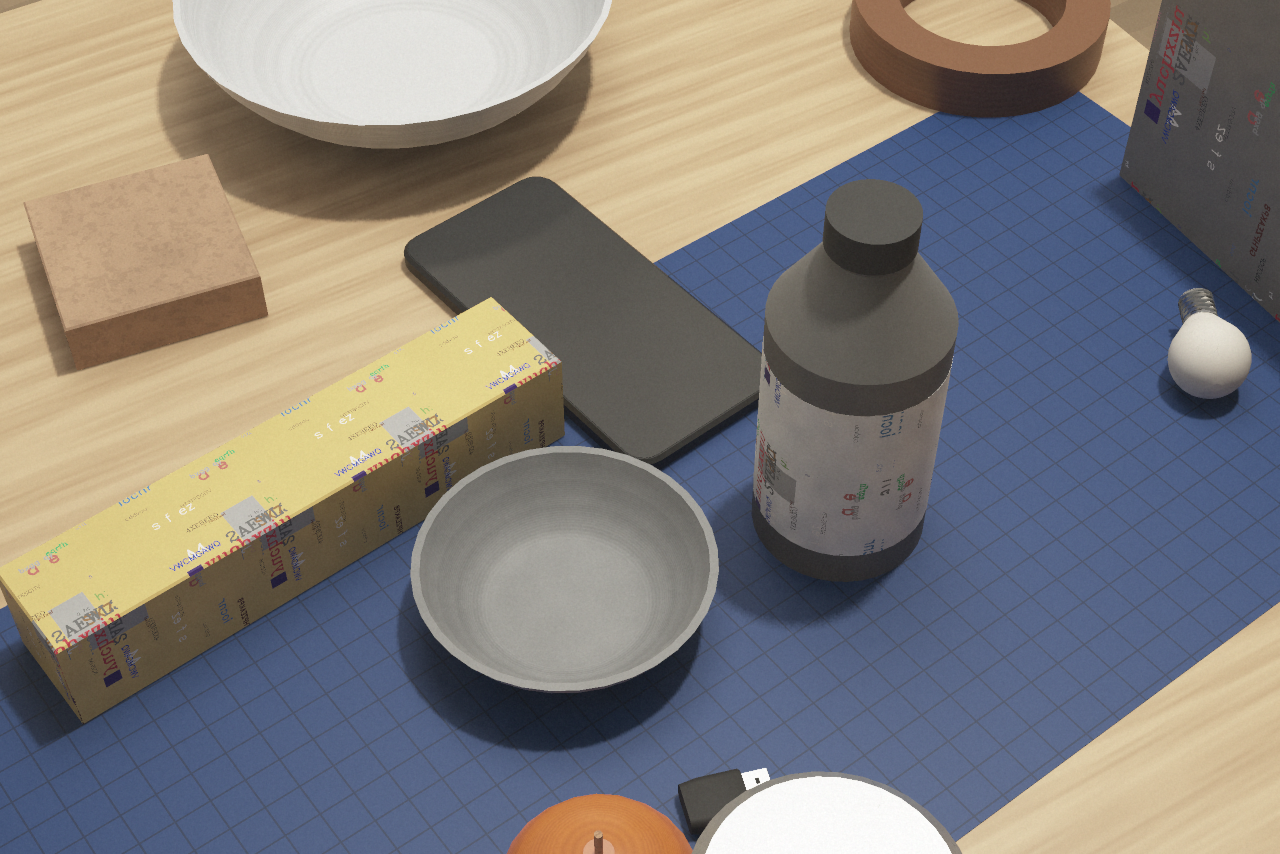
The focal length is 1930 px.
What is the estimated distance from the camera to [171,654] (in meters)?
0.653

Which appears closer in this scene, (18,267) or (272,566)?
(272,566)

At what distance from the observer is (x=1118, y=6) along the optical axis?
2.417 metres

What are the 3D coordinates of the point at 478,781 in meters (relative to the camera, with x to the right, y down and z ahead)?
(-0.053, 0.116, 0.631)

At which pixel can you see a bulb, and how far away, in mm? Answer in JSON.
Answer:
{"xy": [1207, 349], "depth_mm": 722}

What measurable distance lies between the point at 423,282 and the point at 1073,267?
0.870ft

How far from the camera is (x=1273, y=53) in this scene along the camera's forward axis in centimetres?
71.5

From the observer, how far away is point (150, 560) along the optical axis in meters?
0.638

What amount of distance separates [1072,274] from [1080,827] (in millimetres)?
257

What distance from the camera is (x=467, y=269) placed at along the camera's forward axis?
77.8 centimetres

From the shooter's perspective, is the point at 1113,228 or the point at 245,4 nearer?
the point at 1113,228

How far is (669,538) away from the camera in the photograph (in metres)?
0.679

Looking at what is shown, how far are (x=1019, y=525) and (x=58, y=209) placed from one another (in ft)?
1.314

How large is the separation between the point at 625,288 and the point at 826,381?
0.178 metres

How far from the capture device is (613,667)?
651mm

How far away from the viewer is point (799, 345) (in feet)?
2.010

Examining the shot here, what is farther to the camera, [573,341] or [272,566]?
[573,341]

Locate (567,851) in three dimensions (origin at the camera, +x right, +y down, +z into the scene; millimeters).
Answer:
(-21, 121, 550)
